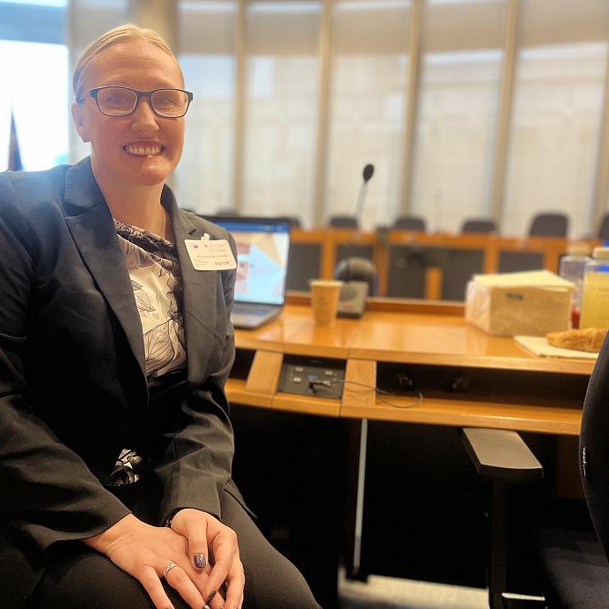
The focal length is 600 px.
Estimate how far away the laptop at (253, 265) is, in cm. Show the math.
Edge pixels: (245, 216), (245, 329)
Actual size ~ 36.1 cm
Size in pixels = 329 - 216 = 113 px
Distance = focal length * actual size / size in pixels = 600 * 36.1 / 113 = 191.7 cm
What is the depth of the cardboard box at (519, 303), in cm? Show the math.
Edge pixels: (465, 301), (572, 301)
Actual size ~ 29.5 cm
Size in pixels = 572 - 465 = 107 px
Distance = focal length * actual size / size in pixels = 600 * 29.5 / 107 = 165.4 cm
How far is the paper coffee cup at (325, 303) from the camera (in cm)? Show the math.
Edge pixels: (325, 279), (325, 326)
Actual size ~ 13.8 cm
Size in pixels = 326 - 279 = 47 px
Distance = focal length * actual size / size in pixels = 600 * 13.8 / 47 = 176.2 cm
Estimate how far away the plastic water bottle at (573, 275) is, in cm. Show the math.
Edge pixels: (585, 243), (571, 327)
Actual size ~ 26.1 cm
Size in pixels = sqrt((585 - 571)**2 + (327 - 243)**2) = 85 px
Distance = focal length * actual size / size in pixels = 600 * 26.1 / 85 = 184.2 cm
